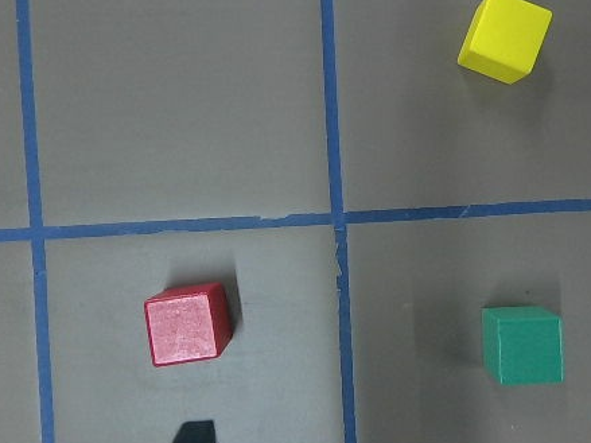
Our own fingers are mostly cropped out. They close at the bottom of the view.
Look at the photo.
Query: How far is the fingertip position from the green cube at (521,335)?
Result: 325mm
Query: Check the distance from my fingertips to the red block at (190,329).
Result: 319mm
